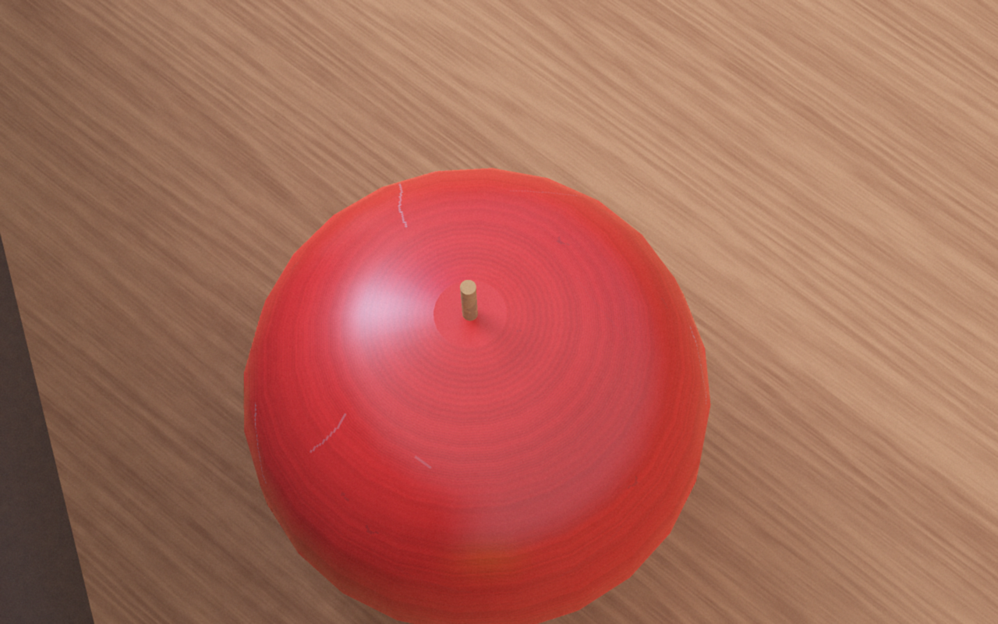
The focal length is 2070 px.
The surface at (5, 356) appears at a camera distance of 38 cm.
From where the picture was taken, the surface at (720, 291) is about 41 cm away.
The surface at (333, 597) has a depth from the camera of 39 cm.
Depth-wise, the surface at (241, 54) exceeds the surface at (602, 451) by 11 cm.
